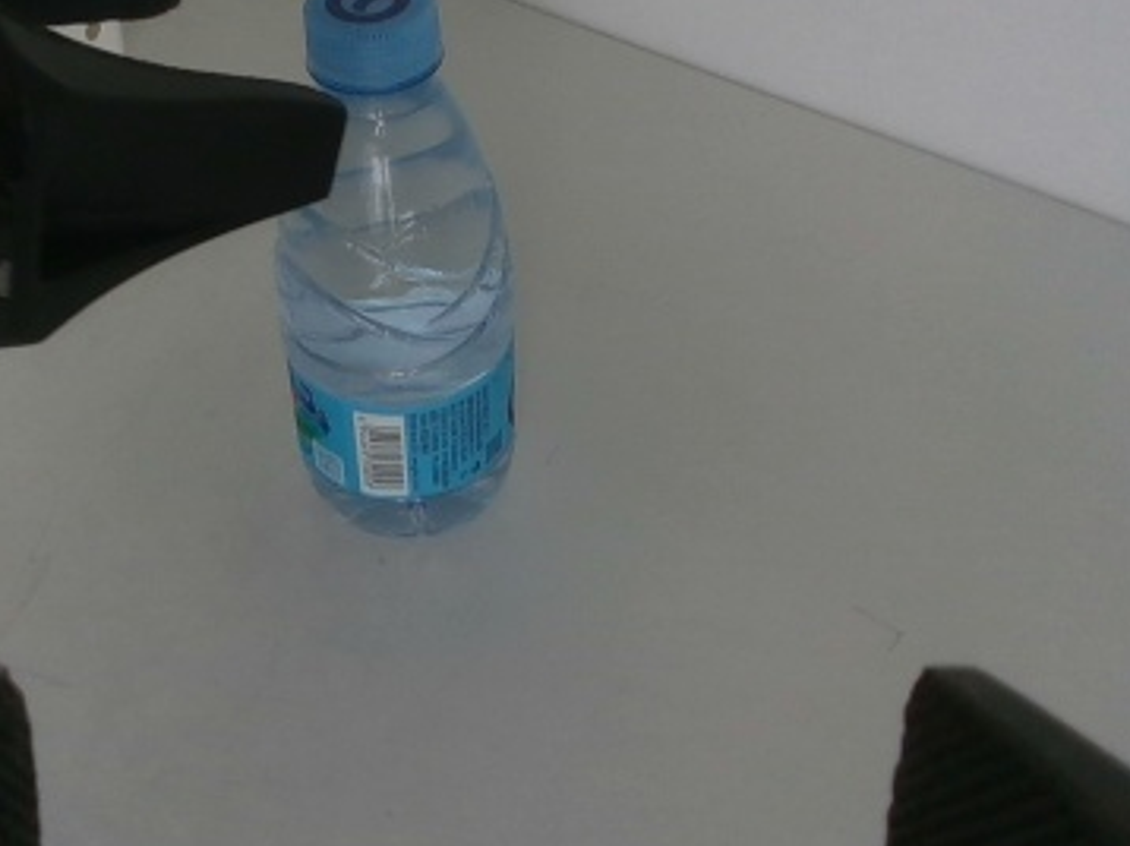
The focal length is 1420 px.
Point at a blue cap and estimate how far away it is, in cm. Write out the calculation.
Pixel: (374, 7)
Edges: (308, 39), (439, 24)
Size in the image = sqrt((439 - 308)^2 + (39 - 24)^2) = 132 px
Actual size: about 3.1 cm
Depth = focal length * actual size / size in the image = 1420 * 3.1 / 132 = 33.3 cm
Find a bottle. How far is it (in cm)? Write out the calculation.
Pixel: (396, 254)
Edges: (276, 264), (505, 241)
Size in the image = sqrt((505 - 276)^2 + (264 - 241)^2) = 230 px
Actual size: about 6.0 cm
Depth = focal length * actual size / size in the image = 1420 * 6.0 / 230 = 37.0 cm
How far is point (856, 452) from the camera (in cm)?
44.6
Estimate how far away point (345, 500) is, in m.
0.421
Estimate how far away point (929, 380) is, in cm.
46.7
